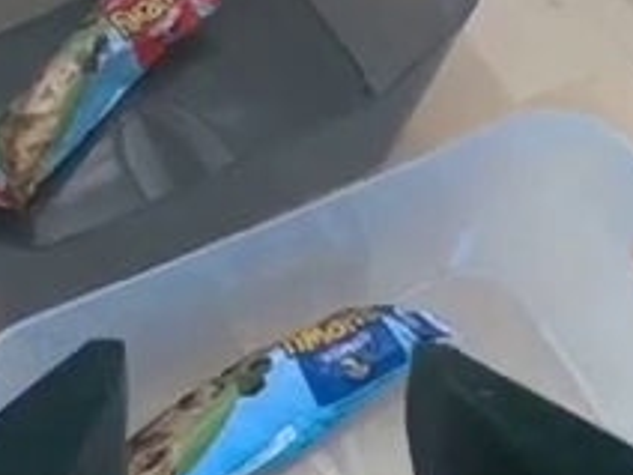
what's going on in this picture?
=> two dark gripper fingers are over a translucent bin with a blue-wrapped snack bar in it, and another wrapped bar with a red end sits on a dark grey surface beside it.
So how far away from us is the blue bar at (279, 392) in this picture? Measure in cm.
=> 29.6cm
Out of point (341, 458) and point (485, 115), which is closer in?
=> point (341, 458)
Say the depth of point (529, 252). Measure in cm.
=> 34.8cm
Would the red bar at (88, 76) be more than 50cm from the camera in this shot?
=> no
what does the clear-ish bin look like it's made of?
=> it looks like translucent plastic.
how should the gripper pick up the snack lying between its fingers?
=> gently, across its narrow side
